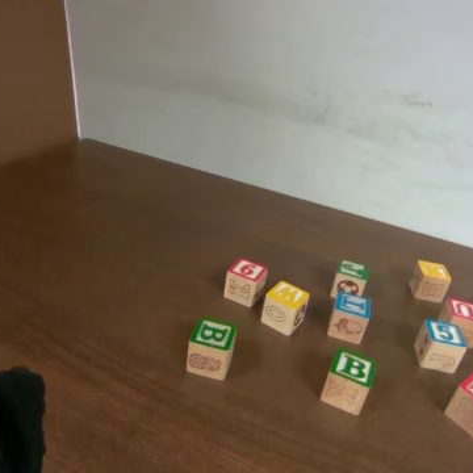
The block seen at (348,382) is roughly 3 cm across.
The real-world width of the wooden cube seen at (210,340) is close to 3 cm.
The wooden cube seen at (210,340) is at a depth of 31 cm.
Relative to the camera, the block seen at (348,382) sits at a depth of 30 cm.
